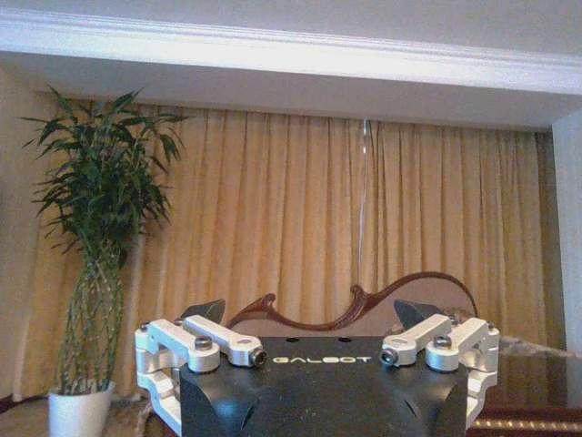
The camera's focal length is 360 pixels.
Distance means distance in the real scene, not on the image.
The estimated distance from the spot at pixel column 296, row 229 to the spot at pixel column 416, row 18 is 163.0 cm.
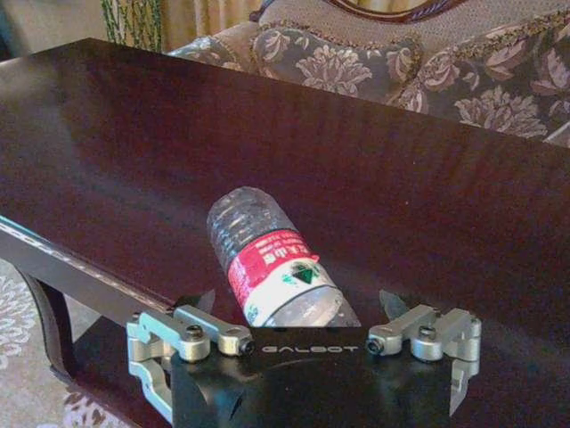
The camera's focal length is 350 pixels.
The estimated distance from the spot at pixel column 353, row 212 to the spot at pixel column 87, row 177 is 30.2 cm.
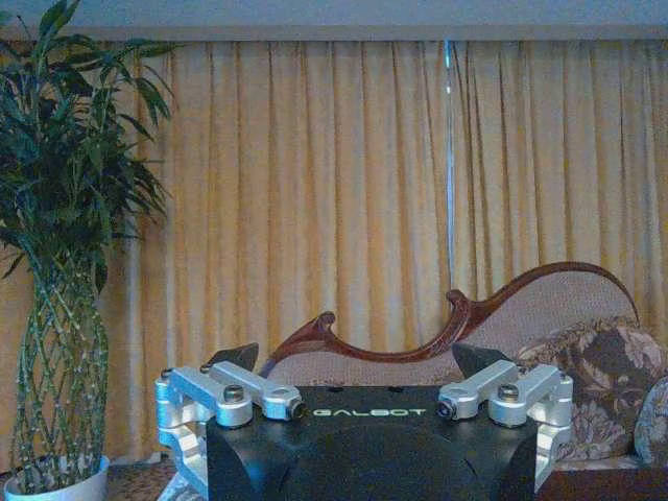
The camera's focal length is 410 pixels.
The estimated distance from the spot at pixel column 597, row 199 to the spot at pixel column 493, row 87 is 88.5 cm.
